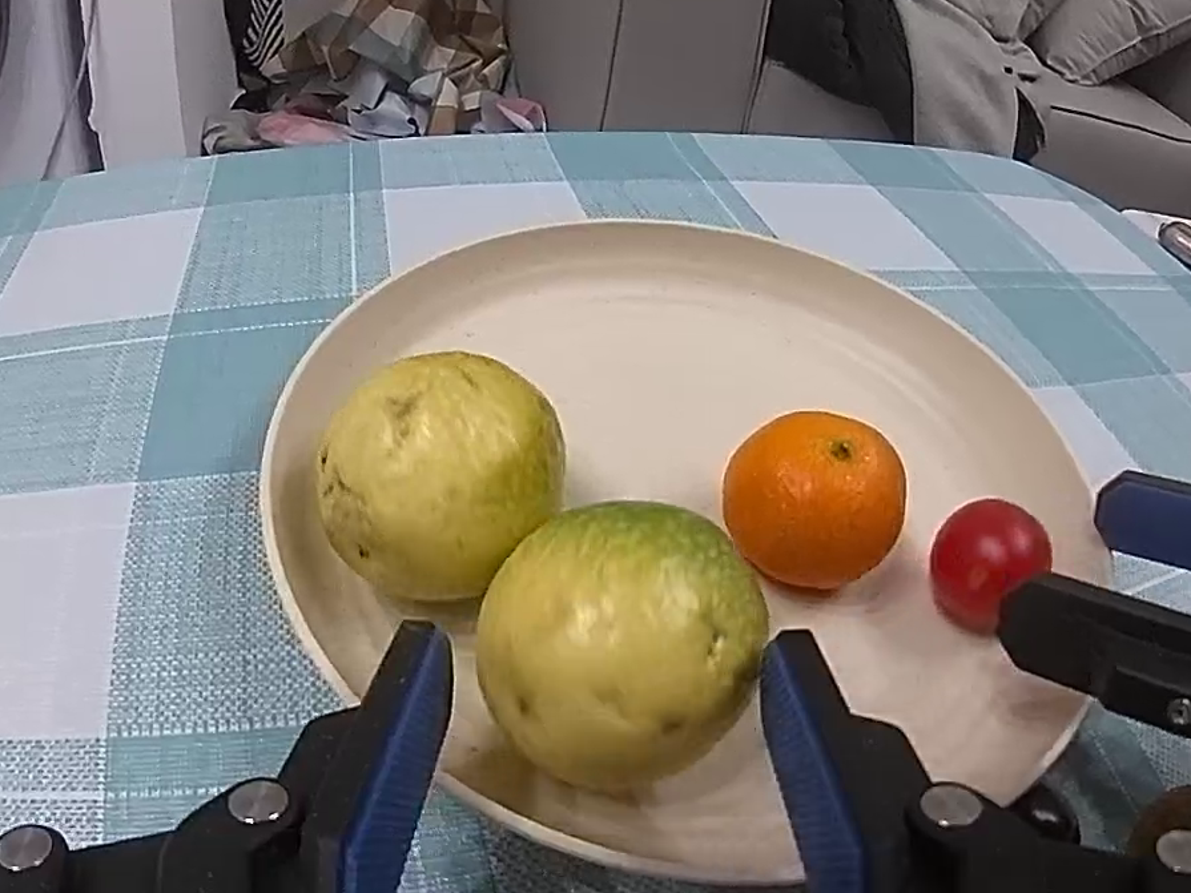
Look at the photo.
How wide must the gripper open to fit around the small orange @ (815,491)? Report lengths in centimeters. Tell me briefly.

I'd say 3.9 cm.

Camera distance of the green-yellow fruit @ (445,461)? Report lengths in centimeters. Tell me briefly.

Close to 14.1 cm.

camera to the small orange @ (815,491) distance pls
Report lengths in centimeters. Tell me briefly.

16.1 cm or so.

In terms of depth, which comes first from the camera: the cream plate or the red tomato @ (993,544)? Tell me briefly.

The red tomato.

